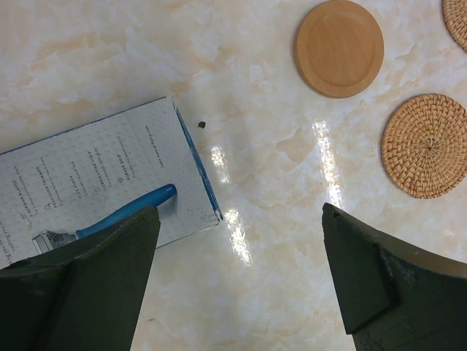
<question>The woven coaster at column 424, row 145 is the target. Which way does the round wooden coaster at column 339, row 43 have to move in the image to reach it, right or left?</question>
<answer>Right</answer>
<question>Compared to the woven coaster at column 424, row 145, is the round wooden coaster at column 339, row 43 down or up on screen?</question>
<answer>Up</answer>
